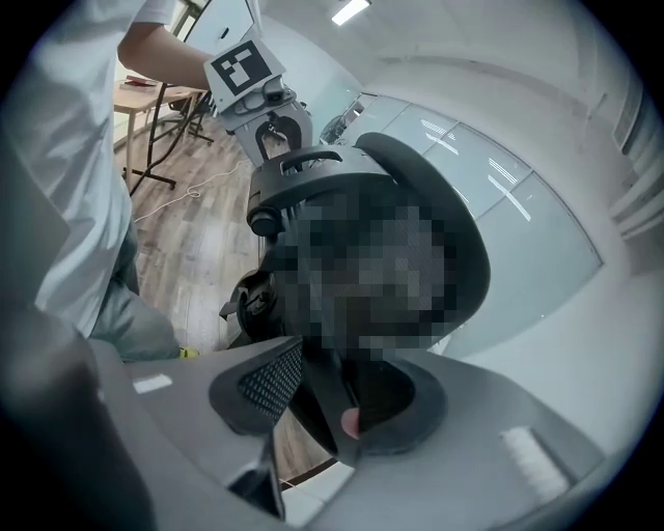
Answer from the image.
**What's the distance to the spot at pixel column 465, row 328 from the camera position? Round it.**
About 107 centimetres

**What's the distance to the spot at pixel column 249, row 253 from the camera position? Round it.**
About 120 centimetres

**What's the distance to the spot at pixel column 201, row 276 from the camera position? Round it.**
About 86 centimetres

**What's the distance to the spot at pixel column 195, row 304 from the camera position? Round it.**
About 76 centimetres

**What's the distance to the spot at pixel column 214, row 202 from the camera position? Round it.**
About 121 centimetres

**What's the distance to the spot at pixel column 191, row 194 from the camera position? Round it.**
About 107 centimetres

